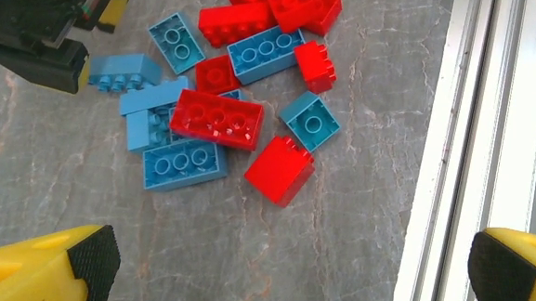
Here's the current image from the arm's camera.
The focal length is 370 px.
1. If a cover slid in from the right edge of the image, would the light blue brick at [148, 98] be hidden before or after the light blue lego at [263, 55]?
After.
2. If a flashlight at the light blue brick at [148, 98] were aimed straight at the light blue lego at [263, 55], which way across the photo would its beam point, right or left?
Right.
